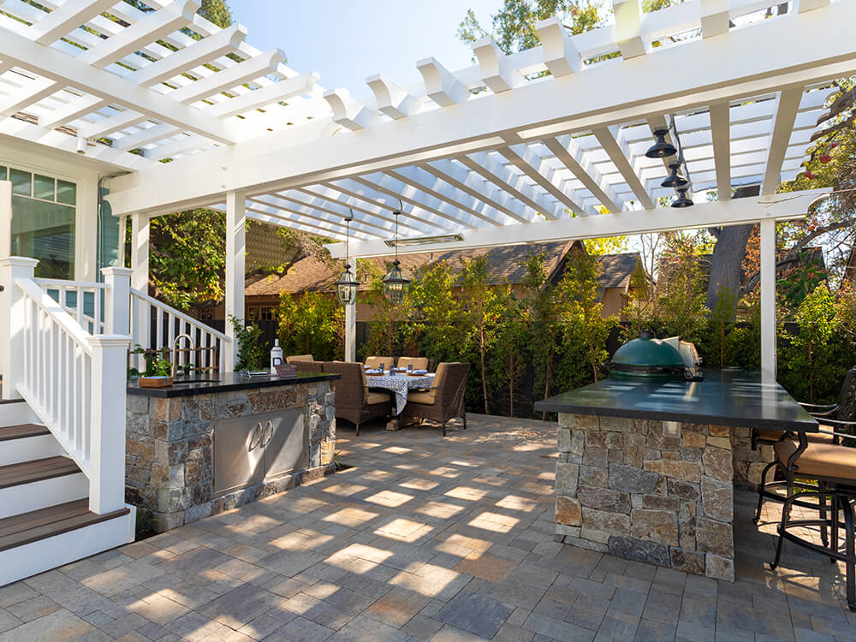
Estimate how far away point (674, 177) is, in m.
4.516
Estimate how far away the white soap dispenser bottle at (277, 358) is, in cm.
463.3
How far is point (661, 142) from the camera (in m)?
3.896
